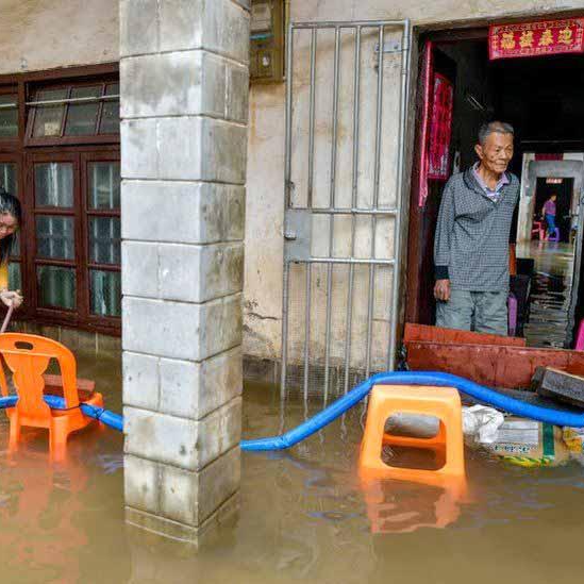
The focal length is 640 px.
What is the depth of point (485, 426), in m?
4.055
